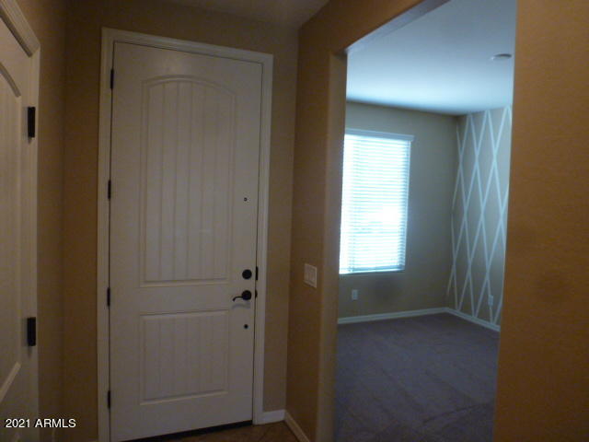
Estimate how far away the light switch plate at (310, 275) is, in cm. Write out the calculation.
Edge pixels: (311, 264), (310, 286)
Real size ≈ 13.6 cm
Size in the image = √((311 - 310)² + (286 - 264)²) = 22 px
Focal length ≈ 410 px
Depth = focal length · real size / size in the image = 410 · 13.6 / 22 = 253.5 cm
